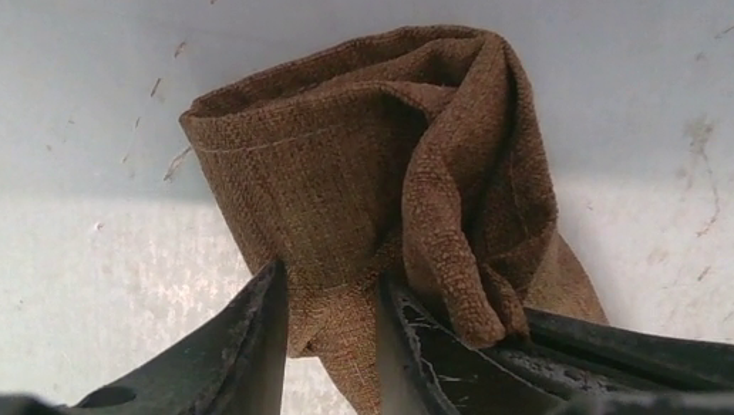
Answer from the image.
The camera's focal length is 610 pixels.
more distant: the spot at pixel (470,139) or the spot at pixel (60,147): The spot at pixel (60,147)
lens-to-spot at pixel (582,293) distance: 17.0 centimetres
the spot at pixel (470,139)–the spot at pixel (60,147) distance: 10.0 centimetres
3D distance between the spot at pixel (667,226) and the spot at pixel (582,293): 5.1 centimetres
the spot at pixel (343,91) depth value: 12.6 centimetres
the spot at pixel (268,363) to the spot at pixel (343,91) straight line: 5.6 centimetres
